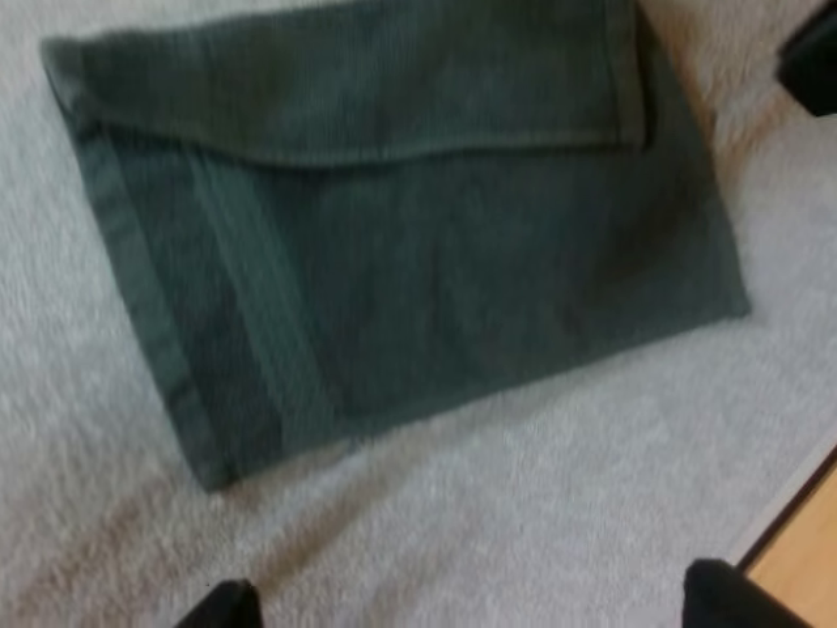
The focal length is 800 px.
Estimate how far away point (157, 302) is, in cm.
34.4
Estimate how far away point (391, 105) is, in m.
0.37
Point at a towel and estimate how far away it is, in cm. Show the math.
Pixel: (392, 237)
Edge pixels: (112, 271), (677, 83)
Span in the image = √((677 − 112)² + (271 − 83)²) = 595 px
Real span ≈ 27.8 cm
Distance from the camera = focal length × real span ÷ span in the image = 800 × 27.8 ÷ 595 = 37.4 cm
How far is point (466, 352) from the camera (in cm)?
35.8
